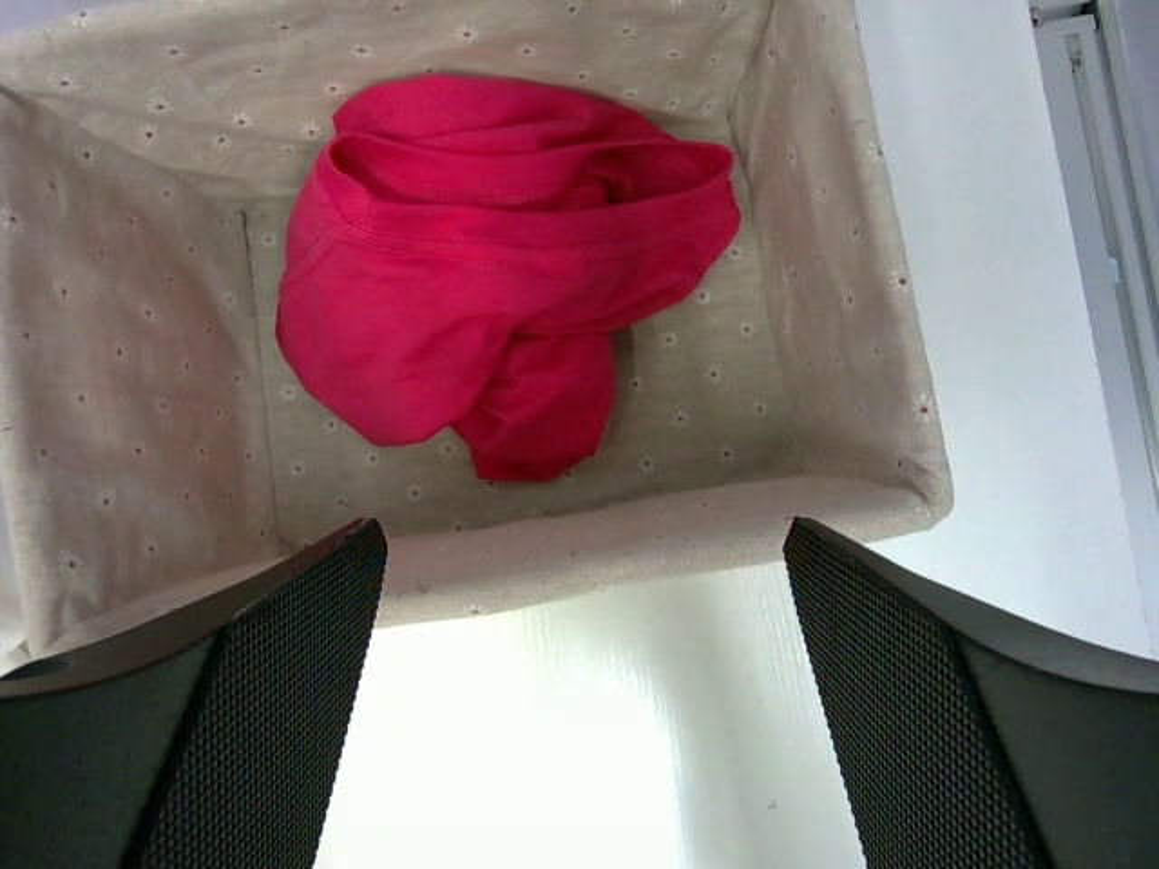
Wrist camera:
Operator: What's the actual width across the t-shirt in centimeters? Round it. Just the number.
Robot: 18
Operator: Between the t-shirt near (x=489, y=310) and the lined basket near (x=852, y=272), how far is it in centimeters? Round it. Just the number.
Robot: 17
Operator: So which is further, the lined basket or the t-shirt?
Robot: t-shirt
